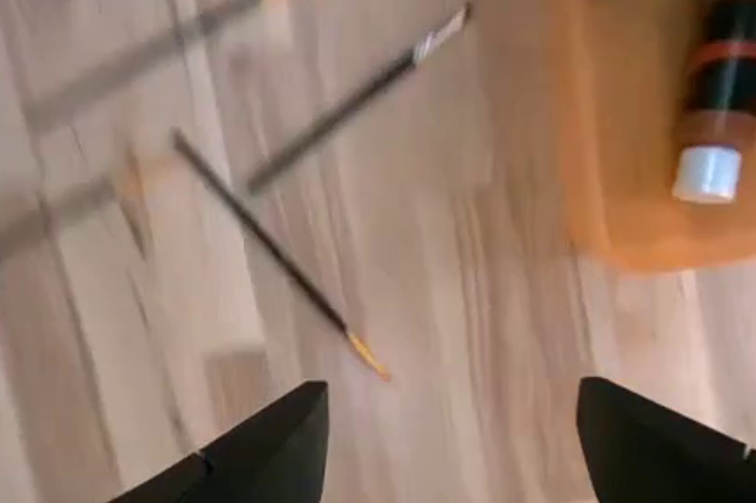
1. Work out how the tool tip must move in its own frame to touch the thin dark-handled paintbrush @ column 216, row 186. Tell me briefly.
107 millimeters left, 10 millimeters up and 186 millimeters forward in the gripper frame.
